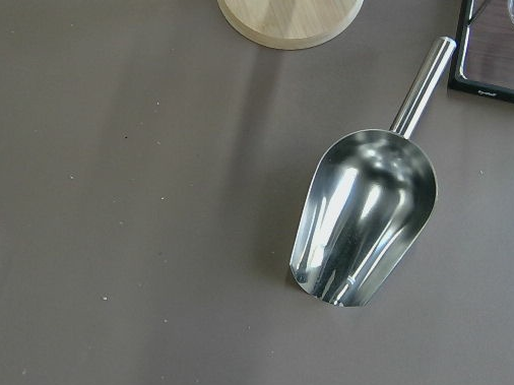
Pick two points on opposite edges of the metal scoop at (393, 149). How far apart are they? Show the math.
Real size ≈ 23.7 cm
Edge pixels: (320, 298), (449, 39)
Size in pixels = √((449 - 320)² + (298 - 39)²) = 289 px
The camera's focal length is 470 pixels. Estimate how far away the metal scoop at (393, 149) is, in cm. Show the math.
Depth = focal length · real size / size in pixels = 470 · 23.7 / 289 = 38.5 cm
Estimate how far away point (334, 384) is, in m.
0.374
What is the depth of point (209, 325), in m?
0.388
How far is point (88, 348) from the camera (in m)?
0.385
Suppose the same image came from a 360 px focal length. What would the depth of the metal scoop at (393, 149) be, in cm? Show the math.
Depth = focal length · real size / size in pixels = 360 · 23.7 / 289 = 29.5 cm
